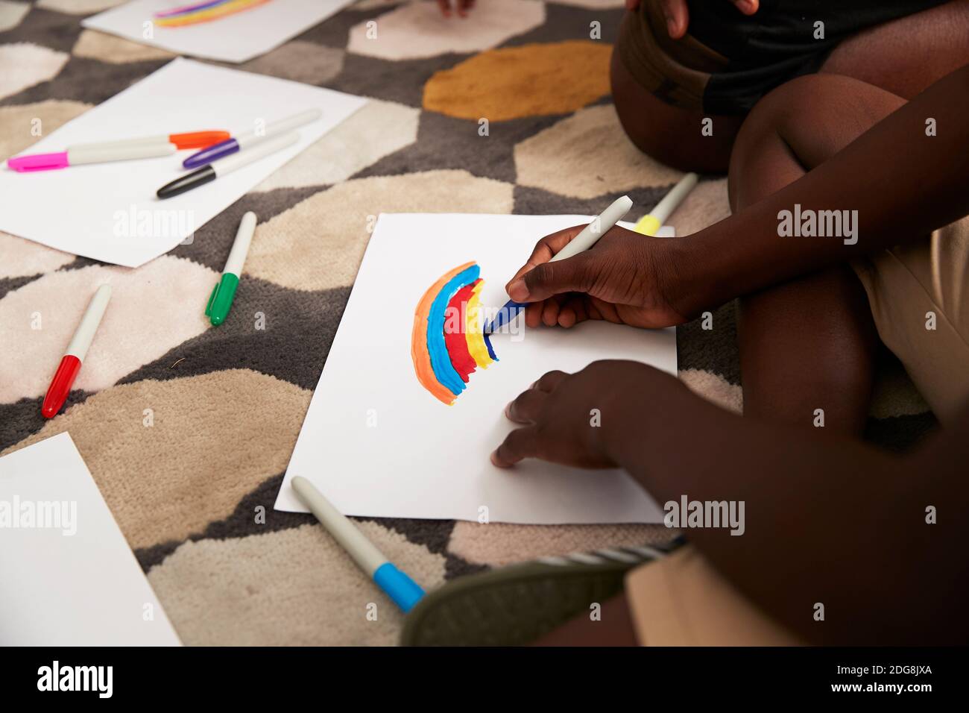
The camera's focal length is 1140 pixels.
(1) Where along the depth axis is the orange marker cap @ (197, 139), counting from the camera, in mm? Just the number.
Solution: 1000
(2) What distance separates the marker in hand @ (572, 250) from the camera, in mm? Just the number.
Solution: 796
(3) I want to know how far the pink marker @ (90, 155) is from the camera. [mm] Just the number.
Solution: 989
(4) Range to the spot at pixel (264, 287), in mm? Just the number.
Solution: 880
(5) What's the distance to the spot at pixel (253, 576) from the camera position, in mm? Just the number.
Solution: 710
